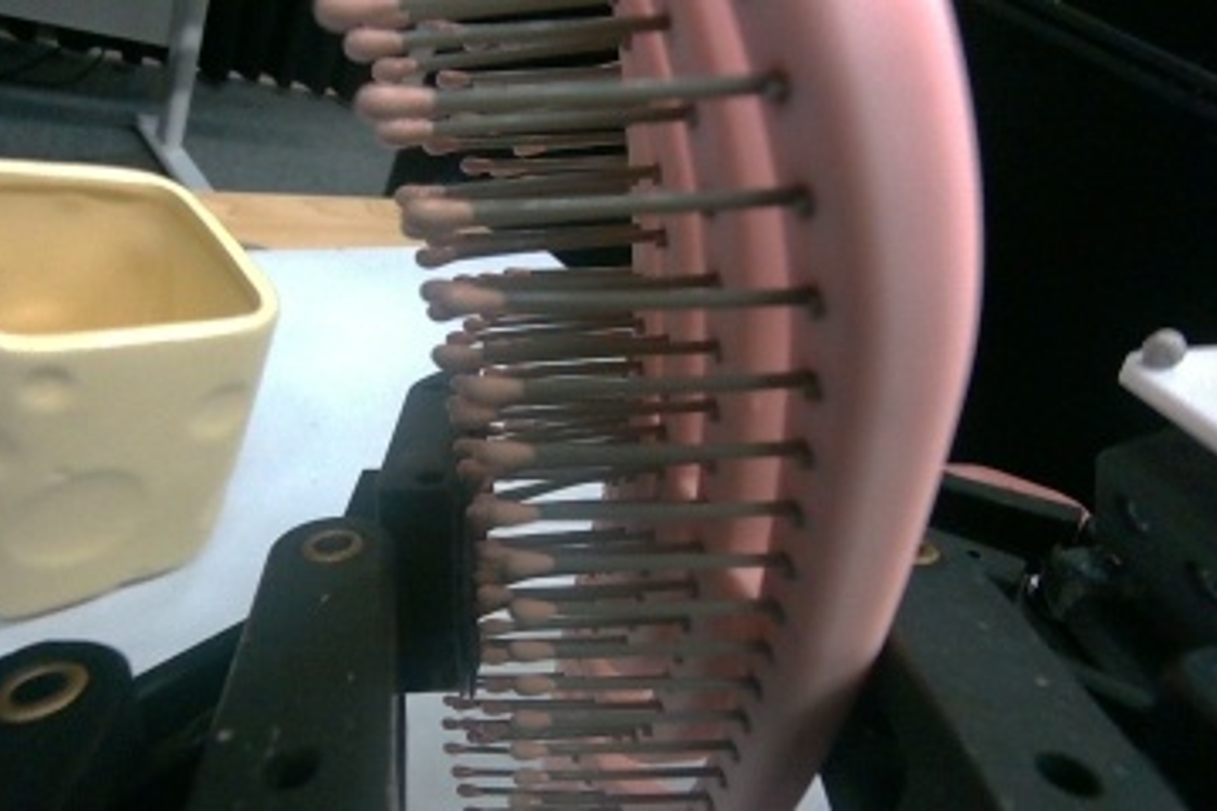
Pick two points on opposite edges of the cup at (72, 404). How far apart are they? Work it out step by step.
True size ≈ 13.1 cm
Edge pixels: (72, 167), (72, 603)
Size in pixels = 603 - 167 = 436 px
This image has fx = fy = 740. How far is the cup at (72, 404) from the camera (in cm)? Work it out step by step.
Distance = focal length × true size / size in pixels = 740 × 13.1 / 436 = 22.2 cm
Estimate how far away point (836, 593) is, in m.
0.062
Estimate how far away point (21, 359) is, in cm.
16.0
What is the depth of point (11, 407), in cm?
16.5
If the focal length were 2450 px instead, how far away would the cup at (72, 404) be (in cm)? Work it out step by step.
Distance = focal length × true size / size in pixels = 2450 × 13.1 / 436 = 73.6 cm
